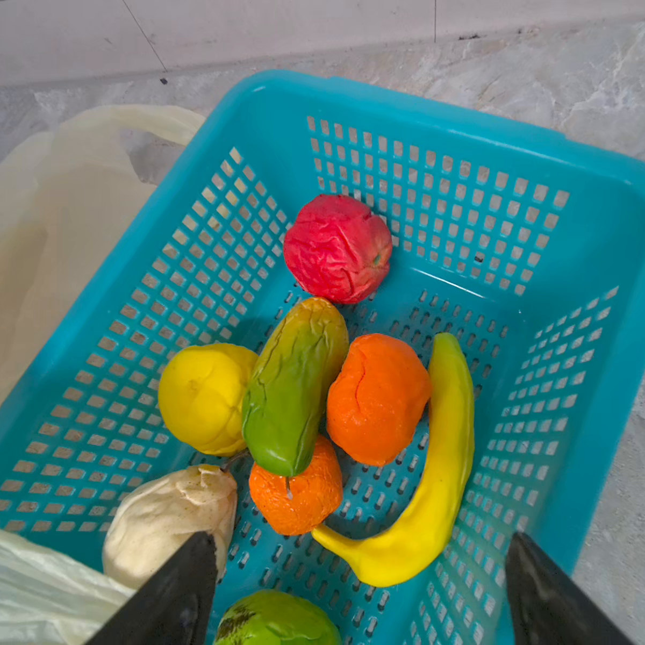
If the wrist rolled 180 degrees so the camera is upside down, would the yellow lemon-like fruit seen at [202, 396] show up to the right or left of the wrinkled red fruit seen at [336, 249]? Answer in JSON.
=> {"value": "right"}
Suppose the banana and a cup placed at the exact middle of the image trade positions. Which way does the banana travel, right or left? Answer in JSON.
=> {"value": "left"}
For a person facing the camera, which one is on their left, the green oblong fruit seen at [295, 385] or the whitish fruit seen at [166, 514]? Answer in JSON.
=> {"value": "the green oblong fruit"}
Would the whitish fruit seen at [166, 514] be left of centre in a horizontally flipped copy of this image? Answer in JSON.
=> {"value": "no"}
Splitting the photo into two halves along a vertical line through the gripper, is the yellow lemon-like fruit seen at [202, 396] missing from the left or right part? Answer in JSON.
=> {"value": "right"}
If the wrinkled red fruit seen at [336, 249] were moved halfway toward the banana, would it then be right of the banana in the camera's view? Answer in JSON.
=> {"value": "no"}
